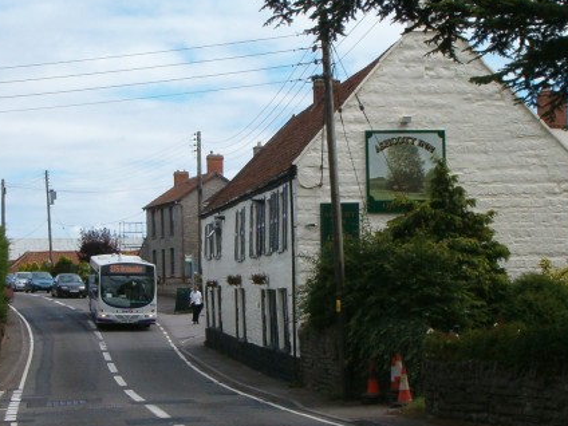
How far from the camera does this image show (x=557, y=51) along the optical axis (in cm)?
1108

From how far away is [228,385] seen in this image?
31038 millimetres

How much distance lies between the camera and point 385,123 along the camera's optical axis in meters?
30.9

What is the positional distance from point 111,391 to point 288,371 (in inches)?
194

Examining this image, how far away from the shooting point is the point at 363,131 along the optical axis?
30.7 metres

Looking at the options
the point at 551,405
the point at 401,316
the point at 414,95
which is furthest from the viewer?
the point at 414,95

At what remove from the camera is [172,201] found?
261 ft

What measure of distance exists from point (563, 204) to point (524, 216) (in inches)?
46.0

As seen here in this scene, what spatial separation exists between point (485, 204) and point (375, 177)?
10.7ft

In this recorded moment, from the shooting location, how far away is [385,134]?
101 feet

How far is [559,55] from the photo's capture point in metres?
11.2

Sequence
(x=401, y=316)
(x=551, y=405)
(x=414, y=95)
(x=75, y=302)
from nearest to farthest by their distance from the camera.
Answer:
1. (x=551, y=405)
2. (x=401, y=316)
3. (x=414, y=95)
4. (x=75, y=302)

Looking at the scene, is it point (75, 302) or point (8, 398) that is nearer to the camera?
point (8, 398)

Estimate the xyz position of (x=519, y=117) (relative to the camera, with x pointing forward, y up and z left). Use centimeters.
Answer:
(3140, 273, -671)

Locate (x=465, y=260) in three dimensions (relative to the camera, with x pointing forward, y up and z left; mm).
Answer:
(25336, -1097, -4186)

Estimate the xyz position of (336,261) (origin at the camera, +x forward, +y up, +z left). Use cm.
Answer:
(2397, -107, -115)

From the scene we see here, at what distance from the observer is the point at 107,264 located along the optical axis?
48.8m

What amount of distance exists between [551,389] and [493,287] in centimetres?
1104

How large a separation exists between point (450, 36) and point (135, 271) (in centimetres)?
3673

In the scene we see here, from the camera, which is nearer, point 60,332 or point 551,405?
point 551,405

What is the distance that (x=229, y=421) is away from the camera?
20.1 meters

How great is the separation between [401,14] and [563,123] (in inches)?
104
